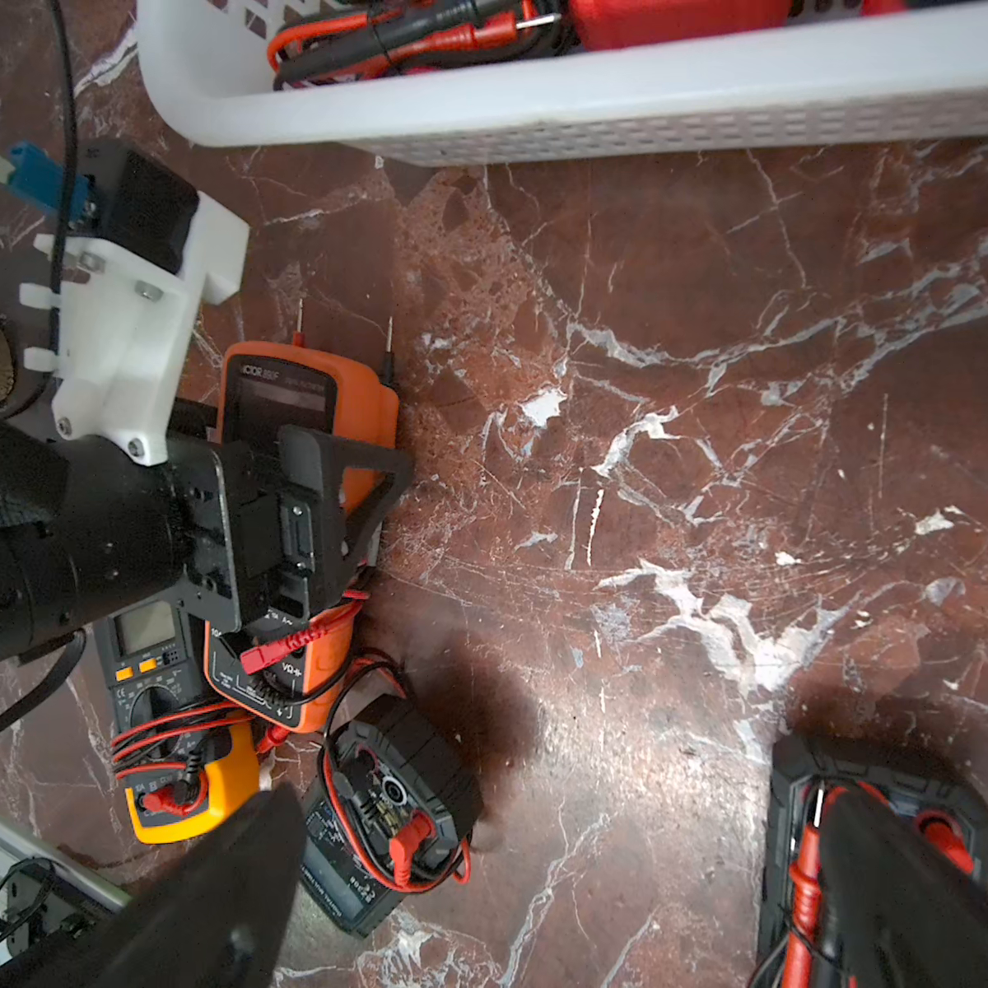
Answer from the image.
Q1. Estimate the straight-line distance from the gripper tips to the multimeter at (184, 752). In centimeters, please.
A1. roughly 29.1 cm

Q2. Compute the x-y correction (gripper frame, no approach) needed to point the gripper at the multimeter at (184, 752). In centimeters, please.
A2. 19.9 cm left, 15.7 cm down

